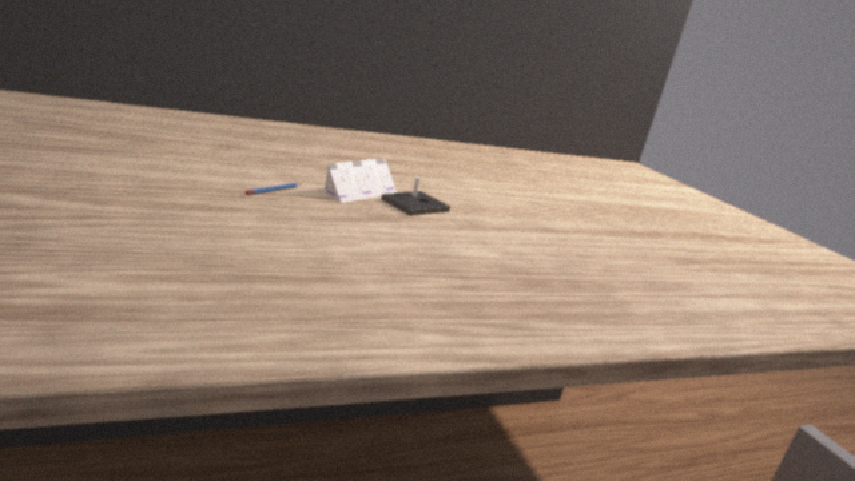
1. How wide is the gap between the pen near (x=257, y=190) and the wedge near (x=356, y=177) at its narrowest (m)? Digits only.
0.044
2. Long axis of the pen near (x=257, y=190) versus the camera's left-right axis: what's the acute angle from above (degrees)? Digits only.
55
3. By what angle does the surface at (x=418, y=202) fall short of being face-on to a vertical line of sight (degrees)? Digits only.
3
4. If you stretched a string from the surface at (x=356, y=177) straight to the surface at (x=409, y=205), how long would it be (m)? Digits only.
0.103
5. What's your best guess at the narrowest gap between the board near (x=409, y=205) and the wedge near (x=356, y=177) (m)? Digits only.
0.013
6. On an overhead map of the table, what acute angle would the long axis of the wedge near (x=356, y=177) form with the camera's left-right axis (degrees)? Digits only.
52
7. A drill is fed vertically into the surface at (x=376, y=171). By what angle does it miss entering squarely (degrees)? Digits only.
51
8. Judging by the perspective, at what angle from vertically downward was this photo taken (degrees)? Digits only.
69
